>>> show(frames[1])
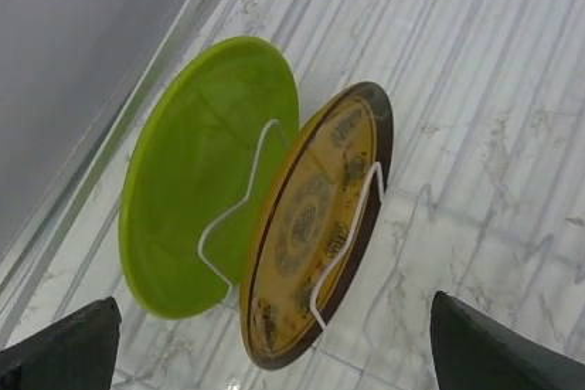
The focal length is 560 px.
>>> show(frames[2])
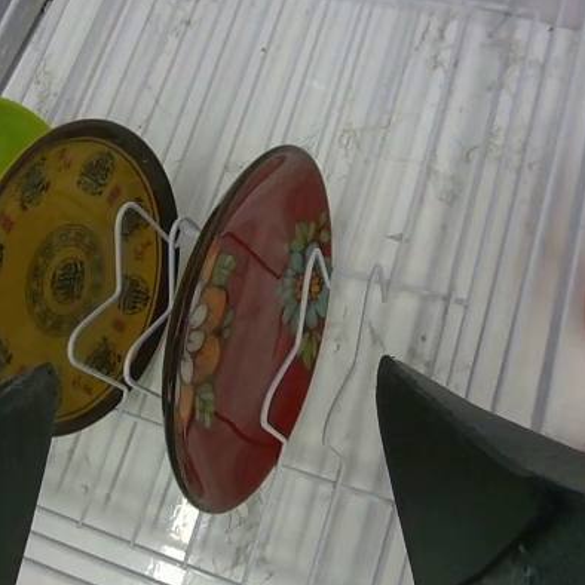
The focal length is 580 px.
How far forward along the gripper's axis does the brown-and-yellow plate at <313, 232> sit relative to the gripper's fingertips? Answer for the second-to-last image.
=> The fingertips would draw level with the brown-and-yellow plate at <313, 232> after a forward move of 4.5 inches.
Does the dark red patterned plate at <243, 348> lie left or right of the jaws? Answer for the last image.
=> Horizontally, the dark red patterned plate at <243, 348> is offset from the gripper to the right.
